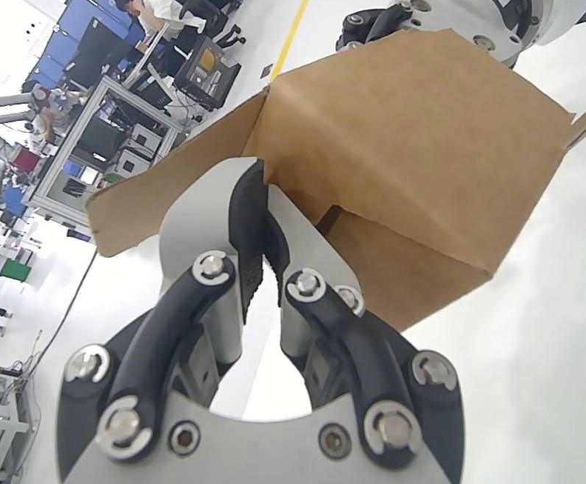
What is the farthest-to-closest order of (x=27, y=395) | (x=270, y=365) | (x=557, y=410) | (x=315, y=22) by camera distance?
(x=27, y=395) → (x=315, y=22) → (x=270, y=365) → (x=557, y=410)

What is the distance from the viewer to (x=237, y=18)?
3646mm

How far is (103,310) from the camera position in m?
2.97

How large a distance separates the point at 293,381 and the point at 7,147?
3.37 metres

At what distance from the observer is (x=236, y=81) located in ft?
9.61

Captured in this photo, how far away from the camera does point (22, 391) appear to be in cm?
362.2

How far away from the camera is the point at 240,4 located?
3.85m

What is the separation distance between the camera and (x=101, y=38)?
2539 mm

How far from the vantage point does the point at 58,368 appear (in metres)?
3.20

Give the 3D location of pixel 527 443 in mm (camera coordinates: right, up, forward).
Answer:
(221, -190, 365)

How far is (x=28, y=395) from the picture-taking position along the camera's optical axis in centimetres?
347.7

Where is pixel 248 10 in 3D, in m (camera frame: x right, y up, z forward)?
(-0.464, 2.527, 3.519)

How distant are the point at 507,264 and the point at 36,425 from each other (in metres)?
3.94

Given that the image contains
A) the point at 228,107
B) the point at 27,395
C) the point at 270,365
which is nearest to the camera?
the point at 270,365

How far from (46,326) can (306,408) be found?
453.6cm

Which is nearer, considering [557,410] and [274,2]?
[557,410]

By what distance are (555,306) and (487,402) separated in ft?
0.39

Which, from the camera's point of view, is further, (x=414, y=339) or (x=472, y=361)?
(x=414, y=339)

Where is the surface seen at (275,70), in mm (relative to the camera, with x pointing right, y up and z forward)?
(-121, 1279, 2499)

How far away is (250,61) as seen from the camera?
2896mm

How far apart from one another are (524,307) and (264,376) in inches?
15.45

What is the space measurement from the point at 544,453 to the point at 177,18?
11.613ft

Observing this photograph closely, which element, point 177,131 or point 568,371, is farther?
point 177,131
